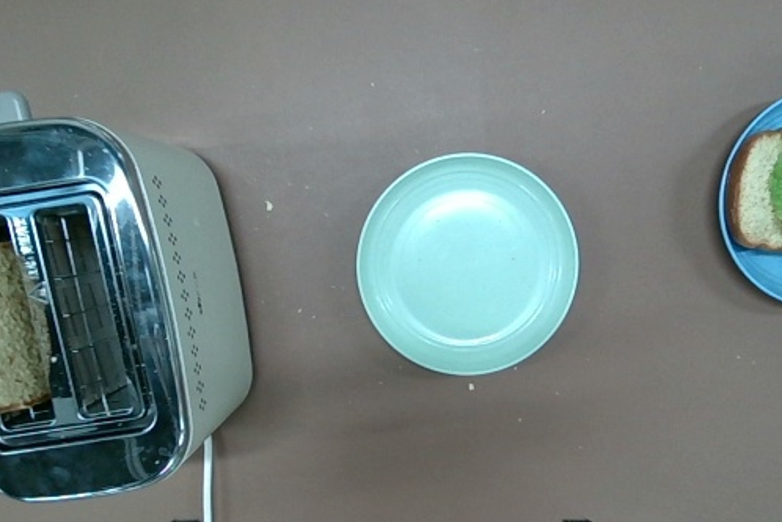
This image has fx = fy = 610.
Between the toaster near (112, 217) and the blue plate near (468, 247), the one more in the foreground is the toaster.
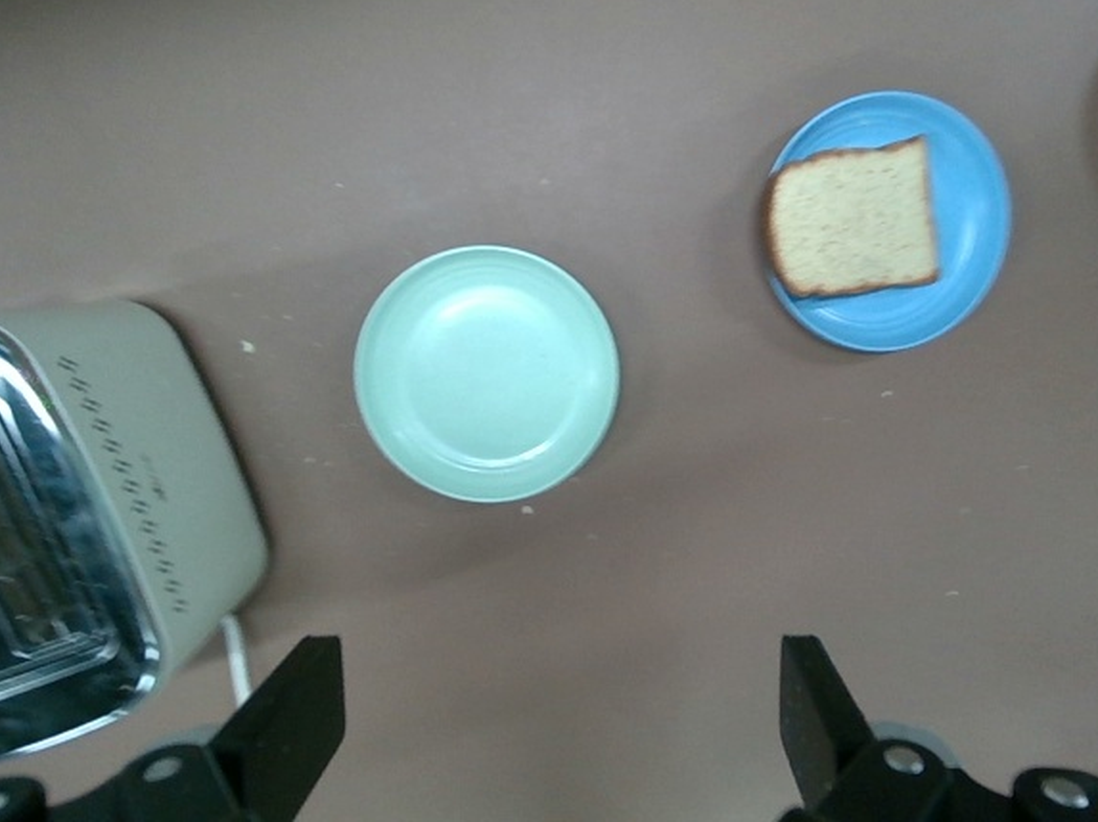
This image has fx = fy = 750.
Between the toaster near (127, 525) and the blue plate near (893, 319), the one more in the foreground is the toaster.
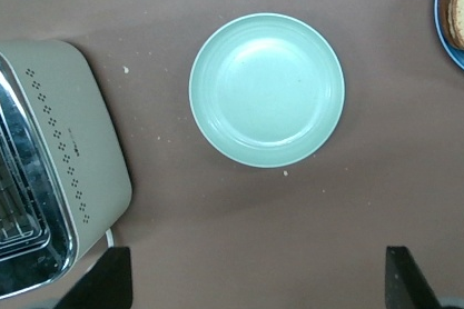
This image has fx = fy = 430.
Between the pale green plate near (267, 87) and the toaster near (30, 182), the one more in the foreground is the toaster.
